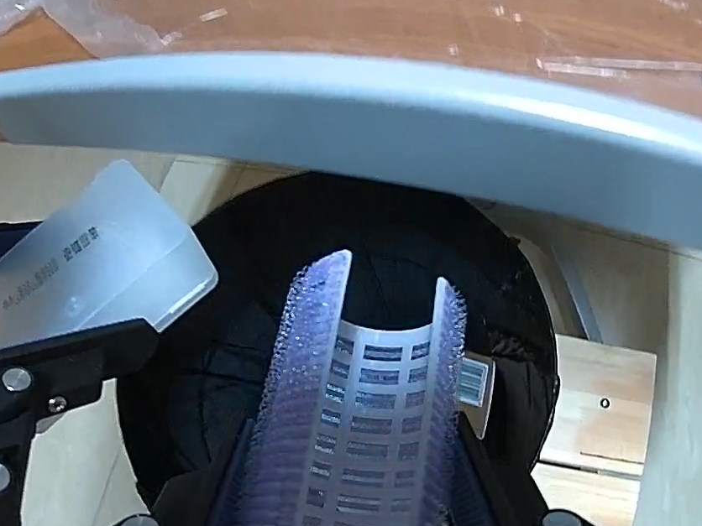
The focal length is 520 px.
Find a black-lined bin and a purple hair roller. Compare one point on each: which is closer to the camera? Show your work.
Black-lined bin: at (225, 364), depth ≈ 36.1 cm
Purple hair roller: at (364, 440), depth ≈ 9.8 cm
Compare the depths: 9.8 < 36.1
Answer: purple hair roller
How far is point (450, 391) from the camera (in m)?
0.108
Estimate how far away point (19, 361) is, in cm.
10.7
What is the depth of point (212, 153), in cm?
16.1
